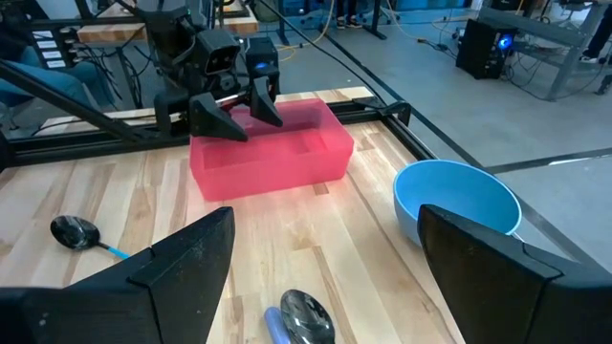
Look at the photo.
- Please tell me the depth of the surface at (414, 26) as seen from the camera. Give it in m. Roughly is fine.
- The surface at (414, 26) sits about 4.7 m away.
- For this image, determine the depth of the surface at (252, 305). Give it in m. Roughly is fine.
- The surface at (252, 305) sits about 0.3 m away.
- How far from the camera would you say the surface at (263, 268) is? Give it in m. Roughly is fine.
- 0.4 m.
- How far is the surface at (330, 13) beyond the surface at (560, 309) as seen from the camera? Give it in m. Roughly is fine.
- It's 4.5 m farther away.
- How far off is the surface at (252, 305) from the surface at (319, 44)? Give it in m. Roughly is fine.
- Looks like 4.1 m.
